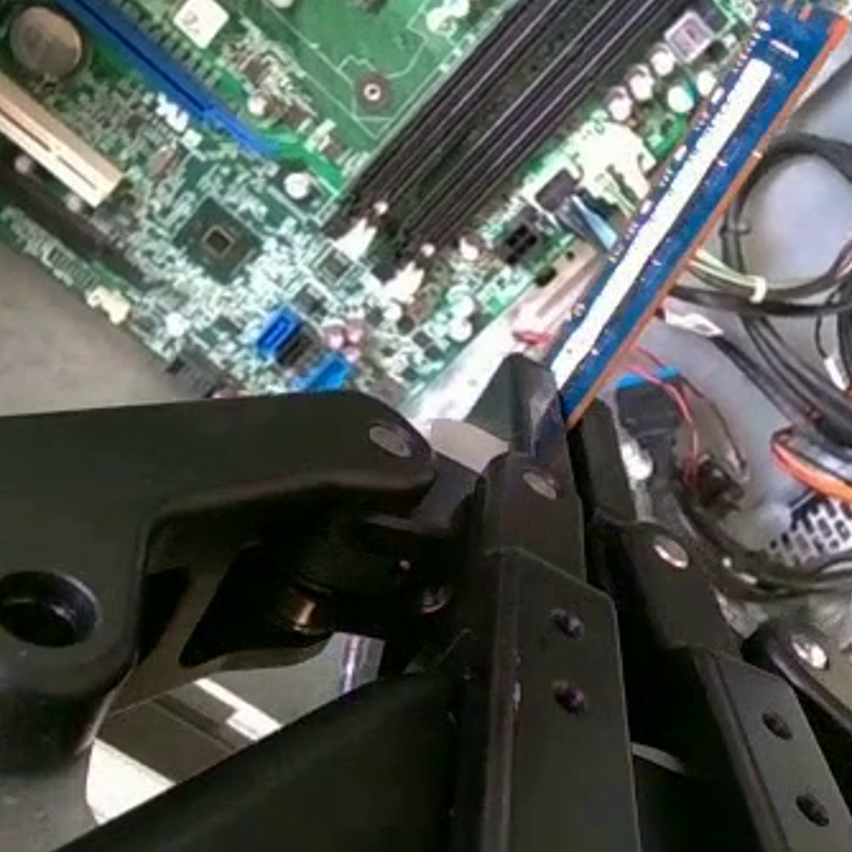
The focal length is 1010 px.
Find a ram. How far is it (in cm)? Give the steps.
Location: (695, 192)
Endpoints: (563, 404), (810, 8)
Size in pixels = sqrt((810 - 563)^2 + (404 - 8)^2) = 467 px
Actual size ≈ 6.4 cm
Depth = focal length * actual size / size in pixels = 1010 * 6.4 / 467 = 13.8 cm
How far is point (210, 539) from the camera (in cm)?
9.0
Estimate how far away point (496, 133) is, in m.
0.317
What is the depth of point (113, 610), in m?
0.071
